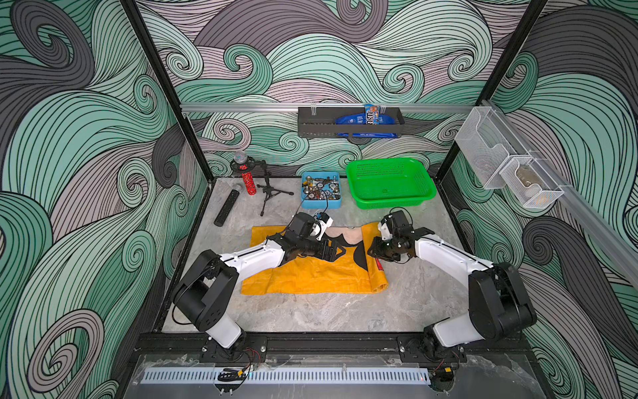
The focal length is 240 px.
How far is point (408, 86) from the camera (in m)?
0.93
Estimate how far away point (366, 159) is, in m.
1.21
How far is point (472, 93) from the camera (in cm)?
94.2
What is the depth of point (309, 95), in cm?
96.3
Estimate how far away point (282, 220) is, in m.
1.07
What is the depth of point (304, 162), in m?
1.20
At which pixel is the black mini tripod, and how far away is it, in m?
(267, 189), 1.088 m
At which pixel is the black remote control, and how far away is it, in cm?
(232, 197), 110.8 cm
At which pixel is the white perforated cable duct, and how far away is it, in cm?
(408, 375), 71.0 cm
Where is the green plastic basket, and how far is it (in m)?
(375, 183), 1.202 m
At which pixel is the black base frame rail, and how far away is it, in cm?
(210, 346), 74.8 cm
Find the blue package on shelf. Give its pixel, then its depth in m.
(372, 115), 0.914 m
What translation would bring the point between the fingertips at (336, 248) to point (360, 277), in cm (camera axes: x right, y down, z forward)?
9.0, 11.3, 4.1
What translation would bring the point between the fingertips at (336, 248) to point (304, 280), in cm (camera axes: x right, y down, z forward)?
-11.4, 12.3, 3.2
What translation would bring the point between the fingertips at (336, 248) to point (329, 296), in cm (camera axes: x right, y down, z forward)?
-2.4, 17.1, 0.3
